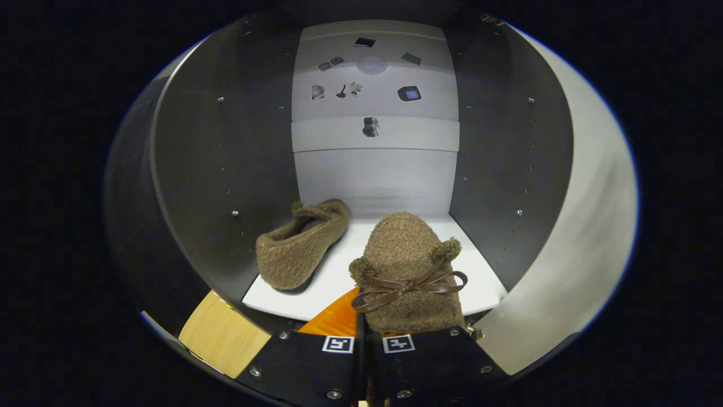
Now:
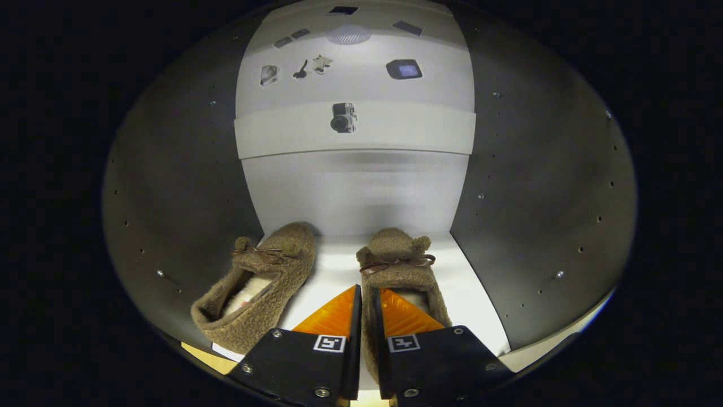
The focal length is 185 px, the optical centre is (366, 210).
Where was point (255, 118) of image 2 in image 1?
[307, 123]
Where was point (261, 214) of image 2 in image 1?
[303, 194]
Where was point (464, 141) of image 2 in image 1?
[453, 142]
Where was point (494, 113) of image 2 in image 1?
[471, 120]
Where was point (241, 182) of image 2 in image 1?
[292, 169]
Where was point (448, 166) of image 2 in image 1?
[443, 161]
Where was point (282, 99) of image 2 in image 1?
[328, 111]
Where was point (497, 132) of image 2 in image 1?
[473, 133]
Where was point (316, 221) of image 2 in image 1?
[346, 199]
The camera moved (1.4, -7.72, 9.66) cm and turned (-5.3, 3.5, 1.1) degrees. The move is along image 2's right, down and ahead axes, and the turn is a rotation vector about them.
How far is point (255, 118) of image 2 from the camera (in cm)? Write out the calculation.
Match in image 1: (307, 123)
Lens distortion: too large to triangulate
Estimated depth ≈ 19.0 cm
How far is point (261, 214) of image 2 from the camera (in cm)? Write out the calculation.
Match in image 1: (303, 194)
Lens distortion: too large to triangulate
Estimated depth ≈ 27.4 cm
